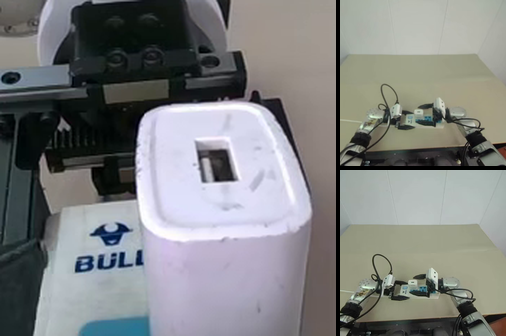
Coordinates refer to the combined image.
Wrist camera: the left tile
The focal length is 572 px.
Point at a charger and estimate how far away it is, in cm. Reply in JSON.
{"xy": [219, 277], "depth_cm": 8.2}
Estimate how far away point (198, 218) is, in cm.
8.3
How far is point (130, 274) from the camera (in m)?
0.131
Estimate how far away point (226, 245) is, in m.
0.080
